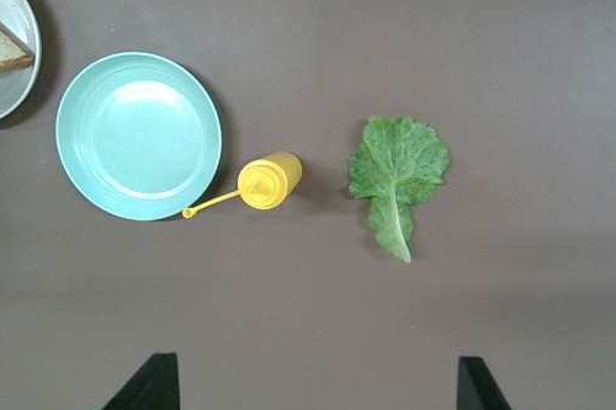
> If the yellow squeeze bottle located at (267, 179) were moved slightly leftward in the frame, would it get farther from the leaf located at (398, 164) in the image?
[A] yes
[B] no
A
> If the yellow squeeze bottle located at (267, 179) rolls and bumps the leaf located at (398, 164), does the leaf located at (398, 164) get pushed left or right as the camera sees it?
[A] right
[B] left
A
